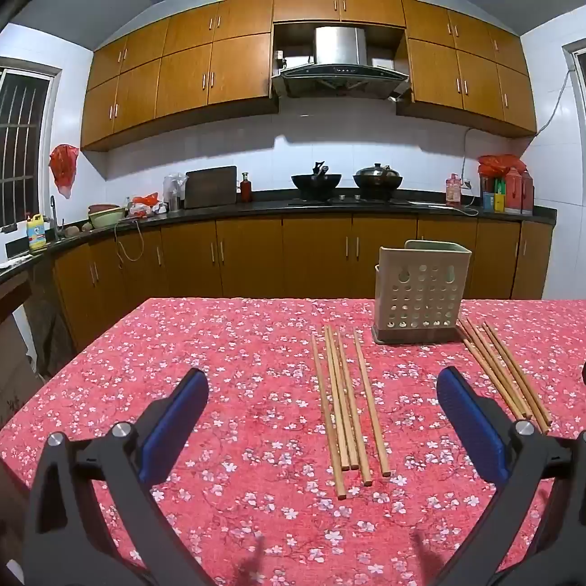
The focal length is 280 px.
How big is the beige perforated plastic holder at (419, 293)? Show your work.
Actual size: about 15.6 cm
Edges: (418, 343), (425, 239)
Size in the image = sqrt((425 - 418)^2 + (343 - 239)^2) = 104 px
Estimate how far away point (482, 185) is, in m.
1.82
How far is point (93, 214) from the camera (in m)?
1.53
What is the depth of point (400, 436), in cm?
23.2
